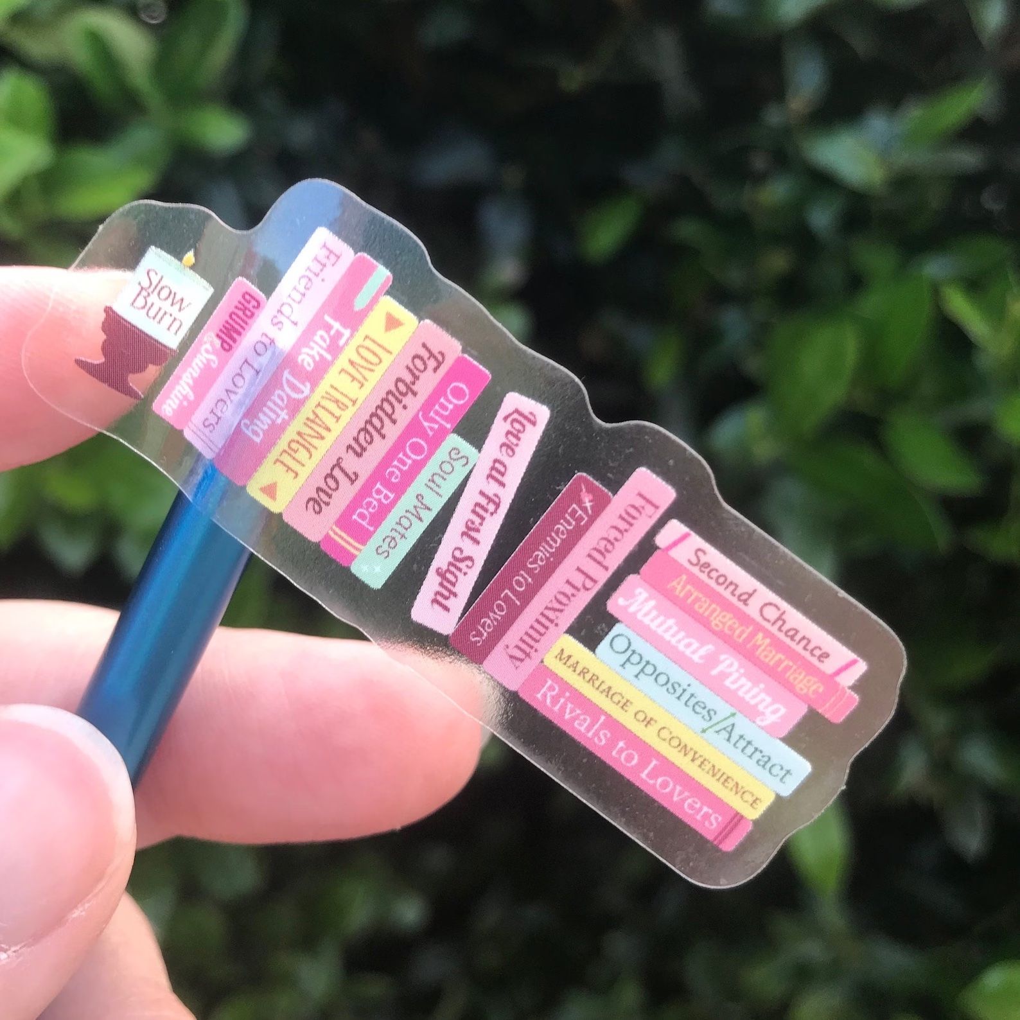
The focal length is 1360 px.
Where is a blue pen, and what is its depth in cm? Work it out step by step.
Position in the image: (166, 626)
Endpoints: (117, 749), (221, 476)
Size in the image = √((221 − 117)² + (749 − 476)²) = 292 px
Real size ≈ 2.3 cm
Depth = focal length × real size ÷ size in the image = 1360 × 2.3 ÷ 292 = 10.7 cm
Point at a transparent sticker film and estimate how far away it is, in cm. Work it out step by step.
Position in the image: (476, 517)
Endpoints: (97, 236), (844, 780)
Size in the image = √((844 − 97)² + (780 − 236)²) = 924 px
Real size ≈ 6.7 cm
Depth = focal length × real size ÷ size in the image = 1360 × 6.7 ÷ 924 = 9.9 cm
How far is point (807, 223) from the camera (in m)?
0.142
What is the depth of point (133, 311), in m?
0.100
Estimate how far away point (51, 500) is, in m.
0.140
